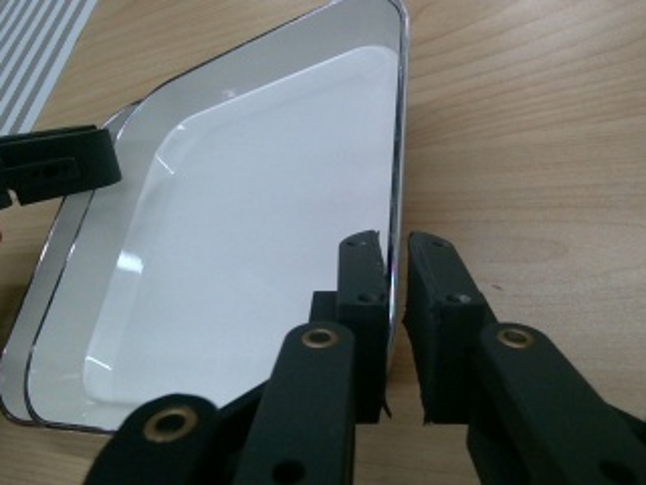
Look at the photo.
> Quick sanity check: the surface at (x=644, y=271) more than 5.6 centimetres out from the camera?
Yes
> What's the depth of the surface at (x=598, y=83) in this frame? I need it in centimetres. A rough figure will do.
15
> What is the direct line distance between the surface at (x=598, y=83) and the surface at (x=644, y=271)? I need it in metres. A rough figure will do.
0.07
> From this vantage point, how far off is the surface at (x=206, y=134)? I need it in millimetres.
219
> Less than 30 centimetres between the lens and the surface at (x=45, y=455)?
Yes
